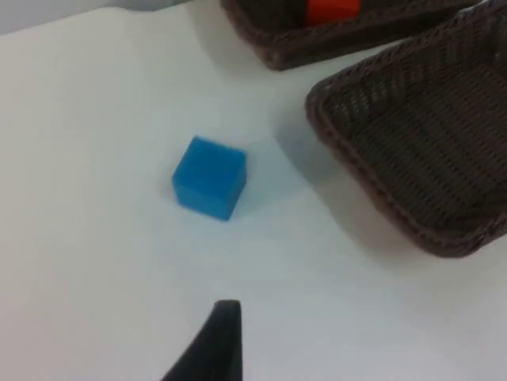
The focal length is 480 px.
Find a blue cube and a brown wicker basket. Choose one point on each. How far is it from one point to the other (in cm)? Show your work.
Blue cube: at (210, 175), depth ~ 40.5 cm
Brown wicker basket: at (270, 24), depth ~ 53.7 cm
Difference in the image plane ~ 18.0 cm
Depth difference = 53.7 - 40.5 = 13.2 cm
Straight-line distance = sqrt(difference in the image plane**2 + depth difference**2) = sqrt(18.0**2 + 13.2**2) = 22.3 cm
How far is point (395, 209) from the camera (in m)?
0.380
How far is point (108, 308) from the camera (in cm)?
39.9
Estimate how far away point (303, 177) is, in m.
0.463
